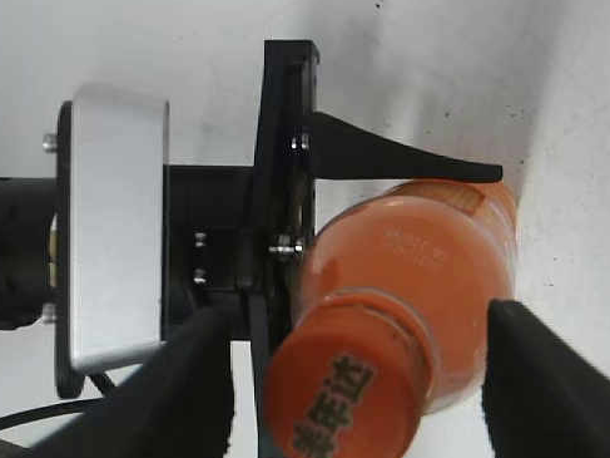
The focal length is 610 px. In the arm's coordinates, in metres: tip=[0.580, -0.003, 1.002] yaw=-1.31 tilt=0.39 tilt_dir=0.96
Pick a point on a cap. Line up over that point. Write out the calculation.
Cap: pixel (348, 403)
Going straight down, the gripper lands at: (360, 352)
Gap right in the image ≈ 0.002 m
Gap up in the image ≈ -0.003 m
Image right, in the arm's axes = (cos(yaw), sin(yaw)) = (cos(-1.31), sin(-1.31)) = (0.258, -0.966)
Image up, in the arm's axes = (-sin(yaw), cos(yaw)) = (0.966, 0.258)
Move = gap right * image right + gap up * image up = 0.002 * (0.258, -0.966) + (-0.003) * (0.966, 0.258) = (-0.002, -0.003) m
New position = tip + move = (0.580, -0.003) + (-0.002, -0.003) = (0.578, -0.006) m
Length of the move = sqrt((-0.002)^2 + (-0.003)^2) = 0.004 m
Lined up to begin with (within 0.02 m)? 0.004 < 0.02, so yes
